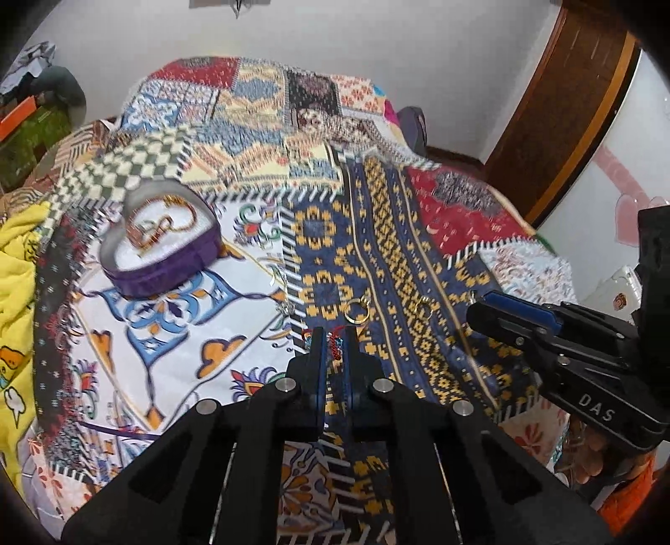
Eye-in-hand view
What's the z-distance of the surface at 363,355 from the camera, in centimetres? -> 9.8 cm
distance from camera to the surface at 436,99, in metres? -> 1.381 m
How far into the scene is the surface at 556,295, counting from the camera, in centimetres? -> 19.3 cm
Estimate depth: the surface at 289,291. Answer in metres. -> 0.192 m
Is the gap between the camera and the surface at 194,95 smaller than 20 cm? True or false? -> false
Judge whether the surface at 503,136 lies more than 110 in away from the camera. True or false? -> false
